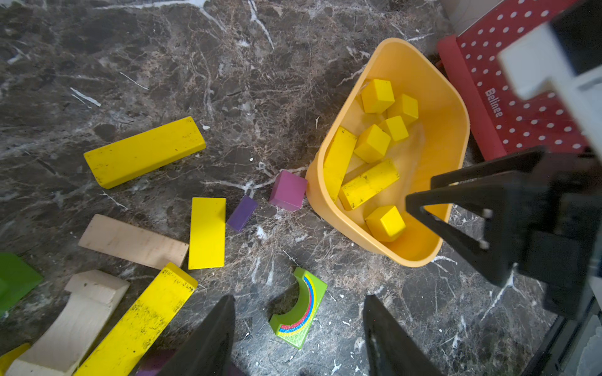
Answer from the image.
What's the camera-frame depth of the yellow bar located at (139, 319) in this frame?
Depth: 160 millimetres.
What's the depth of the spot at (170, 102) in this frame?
Depth: 219 millimetres.
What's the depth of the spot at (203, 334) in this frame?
Depth: 70 millimetres.
